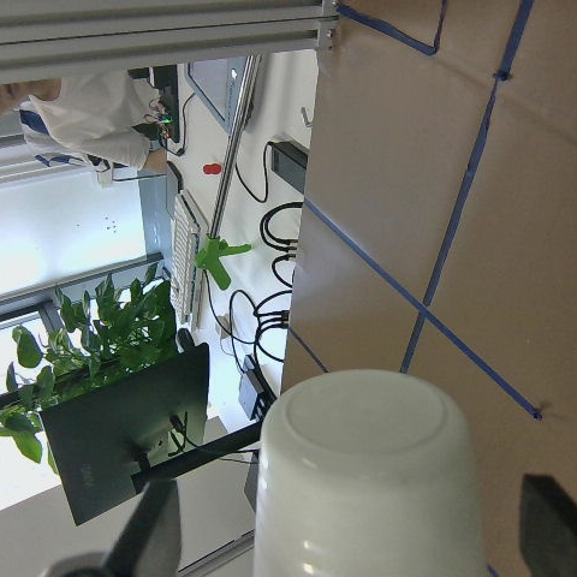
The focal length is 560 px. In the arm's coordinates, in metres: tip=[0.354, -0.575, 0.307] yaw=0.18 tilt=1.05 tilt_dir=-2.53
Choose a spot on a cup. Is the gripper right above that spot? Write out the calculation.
Cup: at (358, 469)
Going straight down, the gripper lands at: (346, 489)
Offset right in the picture ≈ 0.014 m
Offset up in the picture ≈ 0.024 m
Picture right, in the arm's axes = (cos(yaw), sin(yaw)) = (cos(0.18), sin(0.18)) = (0.984, 0.179)
Picture up, in the arm's axes = (-sin(yaw), cos(yaw)) = (-0.179, 0.984)
Move = offset right · picture right + offset up · picture up = 0.014 · (0.984, 0.179) + 0.024 · (-0.179, 0.984) = (0.009, 0.026) m
Goal = tip + move = (0.354, -0.575) + (0.009, 0.026) = (0.363, -0.549) m
Distance to move = √(0.009² + 0.026²) = 0.028 m
Lined up (within 0.02 m)? 0.028 ≥ 0.02, so no
